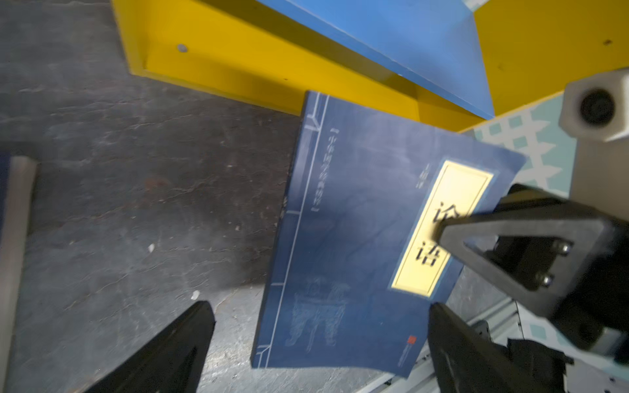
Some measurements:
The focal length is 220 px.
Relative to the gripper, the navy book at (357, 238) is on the right.
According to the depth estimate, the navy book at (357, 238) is 6 in from the camera.
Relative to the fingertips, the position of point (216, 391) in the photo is lower.
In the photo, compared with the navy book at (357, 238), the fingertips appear lower.
